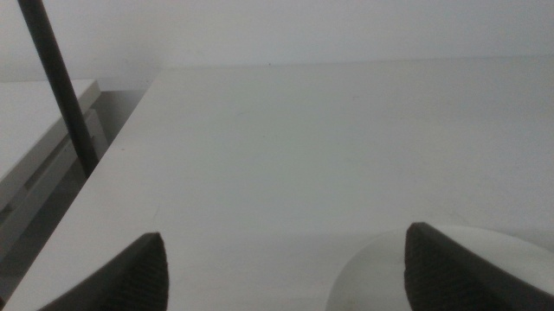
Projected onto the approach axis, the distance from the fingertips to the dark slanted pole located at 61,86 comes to 29.4 cm.
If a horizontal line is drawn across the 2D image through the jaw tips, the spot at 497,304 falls below it.
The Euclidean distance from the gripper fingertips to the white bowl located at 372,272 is 16.7 cm.
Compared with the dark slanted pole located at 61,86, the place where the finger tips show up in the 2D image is lower.
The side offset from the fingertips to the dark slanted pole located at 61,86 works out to 21.9 cm to the left.
